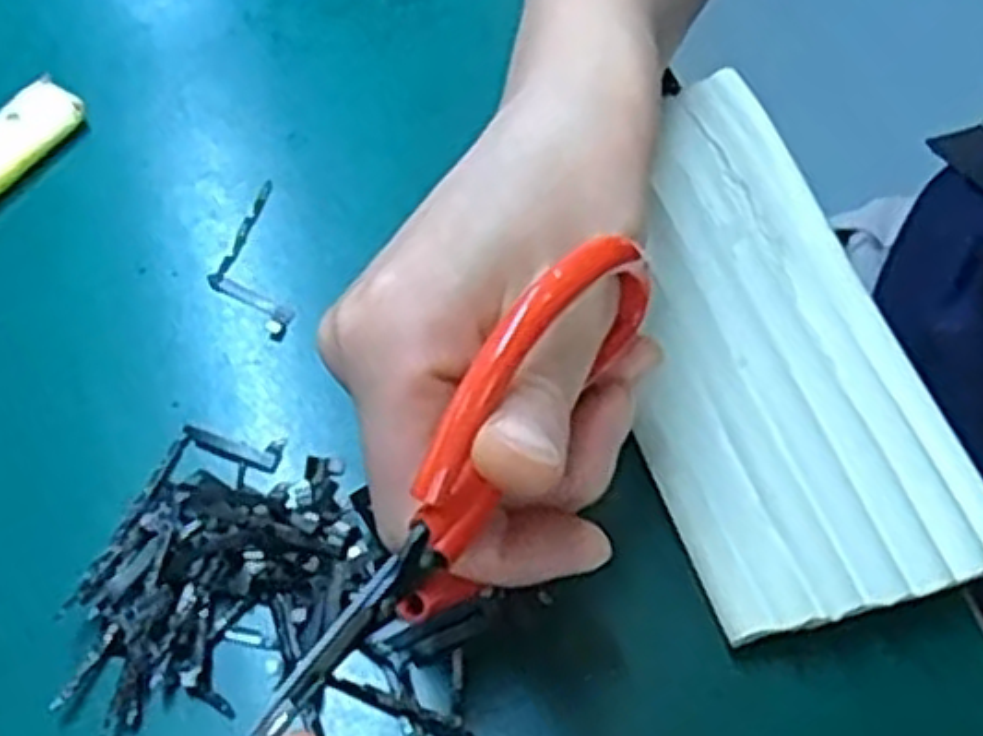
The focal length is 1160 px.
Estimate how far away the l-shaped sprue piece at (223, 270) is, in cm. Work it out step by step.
Edges: (257, 192), (281, 341)
Physical size ≈ 4.8 cm
Size in the image = √((281 − 257)² + (341 − 192)²) = 151 px
Distance = focal length × physical size / size in the image = 1160 × 4.8 / 151 = 36.9 cm
